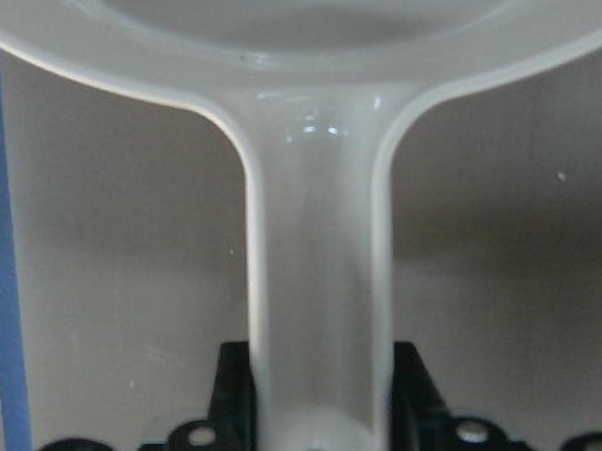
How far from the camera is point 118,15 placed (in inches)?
7.16

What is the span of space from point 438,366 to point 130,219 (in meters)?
0.11

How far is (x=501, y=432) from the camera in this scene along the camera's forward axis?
0.371 feet

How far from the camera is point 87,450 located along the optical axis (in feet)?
0.34

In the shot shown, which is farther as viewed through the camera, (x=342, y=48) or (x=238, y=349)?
(x=342, y=48)

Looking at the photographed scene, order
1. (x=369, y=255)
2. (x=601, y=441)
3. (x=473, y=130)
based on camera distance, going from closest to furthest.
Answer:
(x=601, y=441), (x=369, y=255), (x=473, y=130)

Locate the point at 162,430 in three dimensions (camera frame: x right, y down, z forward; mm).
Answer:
(-47, 69, 225)

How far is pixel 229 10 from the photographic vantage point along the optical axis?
7.21 inches

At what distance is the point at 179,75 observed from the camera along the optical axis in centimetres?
15.4

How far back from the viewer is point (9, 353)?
22.4cm

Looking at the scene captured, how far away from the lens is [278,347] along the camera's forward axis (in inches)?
5.83

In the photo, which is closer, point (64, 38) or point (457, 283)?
point (64, 38)

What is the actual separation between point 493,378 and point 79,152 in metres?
0.15

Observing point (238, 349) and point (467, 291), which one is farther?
point (467, 291)

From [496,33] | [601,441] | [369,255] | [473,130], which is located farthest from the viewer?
[473,130]

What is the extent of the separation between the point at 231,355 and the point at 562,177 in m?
0.12

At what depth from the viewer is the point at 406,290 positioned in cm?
21.5

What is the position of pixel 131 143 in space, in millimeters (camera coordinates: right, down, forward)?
(-52, -25, 206)

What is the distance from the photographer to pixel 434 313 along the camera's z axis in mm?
216

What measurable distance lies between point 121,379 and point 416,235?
0.11 m

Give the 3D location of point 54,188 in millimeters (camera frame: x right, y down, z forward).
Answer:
(-78, -12, 210)

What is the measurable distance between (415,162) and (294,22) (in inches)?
2.19

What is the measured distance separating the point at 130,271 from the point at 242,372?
0.09 m
